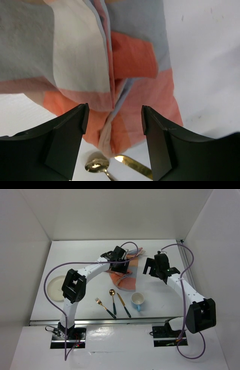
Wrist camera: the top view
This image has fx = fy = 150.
Determine the distance from the rumpled cloth at (123, 68) to pixel (188, 63). -> 12.6 cm
how far away is pixel (122, 100) from pixel (76, 167) -> 15.2 cm
Next: the rumpled cloth at (123, 68) or pixel (188, 63), which is closer to the camera? -> the rumpled cloth at (123, 68)
distance from camera to pixel (76, 167)? -> 25.1 cm
Pixel (173, 47) to pixel (53, 91), how far? -> 18.0 cm
Estimate depth: pixel (201, 23). -> 21.6 cm
